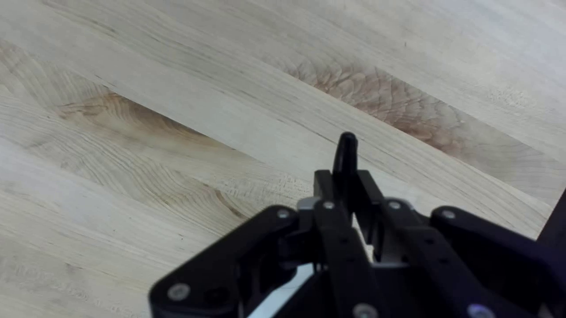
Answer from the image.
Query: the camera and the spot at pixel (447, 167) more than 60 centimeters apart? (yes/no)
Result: No
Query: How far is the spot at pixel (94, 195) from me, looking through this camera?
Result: About 30.7 centimeters.
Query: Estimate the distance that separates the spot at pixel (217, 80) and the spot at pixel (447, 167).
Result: About 23.7 centimeters.
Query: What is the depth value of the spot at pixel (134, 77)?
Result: 29.6 centimeters or so.
